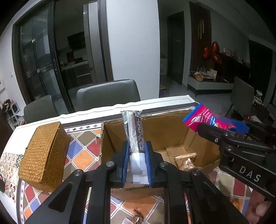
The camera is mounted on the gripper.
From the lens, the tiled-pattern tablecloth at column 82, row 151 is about 0.336 metres away.
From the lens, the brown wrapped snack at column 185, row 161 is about 0.240 metres away.
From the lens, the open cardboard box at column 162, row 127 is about 0.258 metres away.
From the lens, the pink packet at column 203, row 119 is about 0.124 metres away.
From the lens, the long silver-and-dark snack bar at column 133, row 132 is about 0.126 metres away.
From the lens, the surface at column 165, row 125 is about 0.256 metres away.
